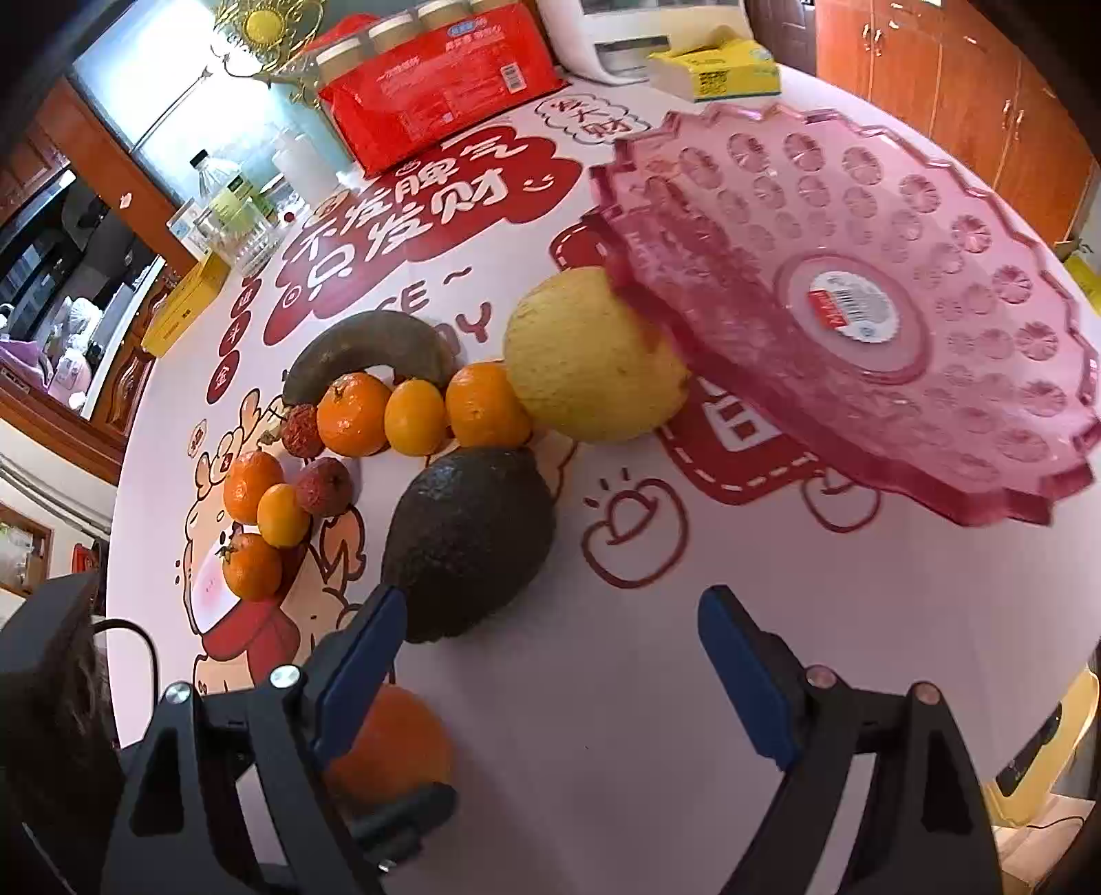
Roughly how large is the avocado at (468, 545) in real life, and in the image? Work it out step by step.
Actual size ≈ 5.7 cm
Edge pixels: (432, 463), (497, 609)
Size in pixels = sqrt((497 - 432)^2 + (609 - 463)^2) = 160 px
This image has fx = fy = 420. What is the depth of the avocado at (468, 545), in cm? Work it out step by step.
Depth = focal length * actual size / size in pixels = 420 * 5.7 / 160 = 15.0 cm
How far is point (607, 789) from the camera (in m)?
0.129
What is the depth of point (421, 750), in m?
0.119
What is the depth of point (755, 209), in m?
0.191
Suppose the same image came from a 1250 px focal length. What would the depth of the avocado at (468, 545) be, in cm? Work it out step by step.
Depth = focal length * actual size / size in pixels = 1250 * 5.7 / 160 = 44.5 cm
